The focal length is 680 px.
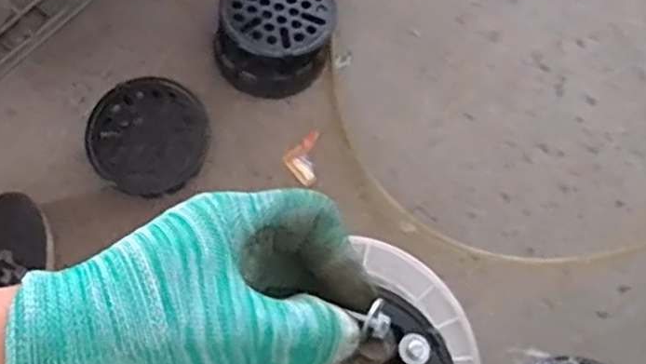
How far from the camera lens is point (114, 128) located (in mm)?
753

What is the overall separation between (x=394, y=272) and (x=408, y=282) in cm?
1.3

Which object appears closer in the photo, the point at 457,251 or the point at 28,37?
the point at 28,37

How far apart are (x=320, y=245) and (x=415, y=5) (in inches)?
24.46

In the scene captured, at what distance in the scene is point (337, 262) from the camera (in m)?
0.283

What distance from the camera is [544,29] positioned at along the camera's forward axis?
83.6cm

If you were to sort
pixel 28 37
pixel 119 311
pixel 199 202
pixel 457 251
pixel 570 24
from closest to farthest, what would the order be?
pixel 119 311, pixel 199 202, pixel 28 37, pixel 457 251, pixel 570 24

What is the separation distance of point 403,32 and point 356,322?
0.610m

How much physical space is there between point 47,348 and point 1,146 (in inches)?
24.68

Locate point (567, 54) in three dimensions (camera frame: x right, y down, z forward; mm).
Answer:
(290, -153, 839)

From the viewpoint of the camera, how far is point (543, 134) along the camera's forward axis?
0.818 metres

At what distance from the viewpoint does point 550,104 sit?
82.8 cm

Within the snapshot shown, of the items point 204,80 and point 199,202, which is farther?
point 204,80

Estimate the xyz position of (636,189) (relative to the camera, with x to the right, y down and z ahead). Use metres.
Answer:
(0.353, 0.007, 0.815)

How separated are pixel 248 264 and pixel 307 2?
56.7 cm

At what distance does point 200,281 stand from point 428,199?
56.2cm

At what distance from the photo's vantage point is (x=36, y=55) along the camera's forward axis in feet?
2.477

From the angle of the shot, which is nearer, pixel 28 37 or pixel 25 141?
pixel 28 37

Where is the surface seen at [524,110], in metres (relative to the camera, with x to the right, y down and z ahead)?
(0.231, -0.083, 0.811)

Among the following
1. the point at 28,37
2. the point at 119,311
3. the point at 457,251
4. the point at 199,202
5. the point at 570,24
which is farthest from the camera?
the point at 570,24

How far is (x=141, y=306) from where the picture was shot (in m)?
0.228

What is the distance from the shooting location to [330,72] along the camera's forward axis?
809 millimetres

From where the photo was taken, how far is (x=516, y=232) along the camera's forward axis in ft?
2.595
